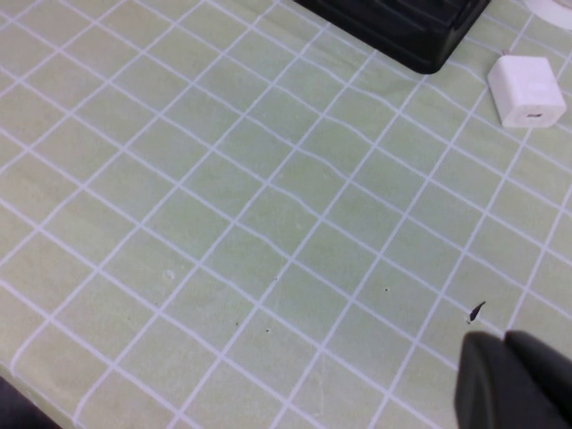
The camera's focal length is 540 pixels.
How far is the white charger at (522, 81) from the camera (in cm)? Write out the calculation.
True span ~ 6.3 cm
Endpoints: (513, 55), (538, 127)
Span in the image = sqrt((538 - 513)**2 + (127 - 55)**2) = 76 px
Depth = focal length * true span / span in the image = 540 * 6.3 / 76 = 44.8 cm
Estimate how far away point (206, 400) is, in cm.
31.9
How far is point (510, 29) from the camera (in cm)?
51.2
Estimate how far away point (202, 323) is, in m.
0.339
